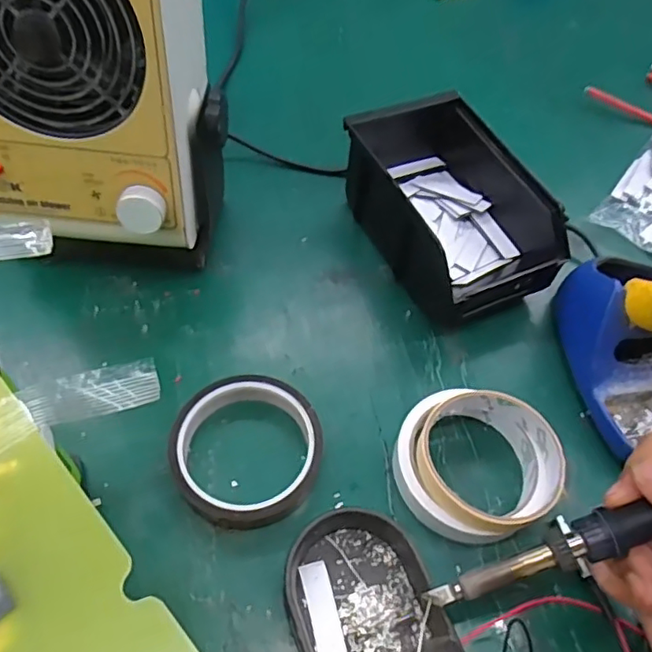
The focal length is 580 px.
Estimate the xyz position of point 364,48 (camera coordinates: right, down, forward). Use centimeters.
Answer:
(4.2, -30.3, 63.5)

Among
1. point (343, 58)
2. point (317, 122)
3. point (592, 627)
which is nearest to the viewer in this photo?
point (592, 627)

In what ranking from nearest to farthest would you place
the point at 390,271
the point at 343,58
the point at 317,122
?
the point at 390,271
the point at 317,122
the point at 343,58

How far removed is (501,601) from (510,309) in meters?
0.219

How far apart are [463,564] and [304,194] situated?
0.315 meters

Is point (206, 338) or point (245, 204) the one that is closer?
point (206, 338)

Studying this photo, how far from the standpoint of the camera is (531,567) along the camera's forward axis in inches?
10.42

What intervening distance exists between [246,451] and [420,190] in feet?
0.841

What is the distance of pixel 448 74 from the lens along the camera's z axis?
0.612 meters

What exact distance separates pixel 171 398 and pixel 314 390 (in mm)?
96

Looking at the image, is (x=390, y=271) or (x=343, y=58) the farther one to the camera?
(x=343, y=58)

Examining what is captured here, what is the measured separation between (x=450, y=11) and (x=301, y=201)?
1.169ft

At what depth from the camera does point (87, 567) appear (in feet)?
0.635

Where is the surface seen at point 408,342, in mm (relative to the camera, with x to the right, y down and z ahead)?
(60, 12, 427)

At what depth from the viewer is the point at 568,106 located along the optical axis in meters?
0.586

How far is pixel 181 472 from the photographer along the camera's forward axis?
340mm

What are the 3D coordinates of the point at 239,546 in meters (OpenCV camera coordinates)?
(-0.050, 0.128, 0.339)

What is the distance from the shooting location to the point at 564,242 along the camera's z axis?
41.0cm

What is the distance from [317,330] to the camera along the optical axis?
1.402 ft

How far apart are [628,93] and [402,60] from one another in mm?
241

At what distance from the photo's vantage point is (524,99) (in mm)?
589

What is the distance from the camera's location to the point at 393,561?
1.086 feet
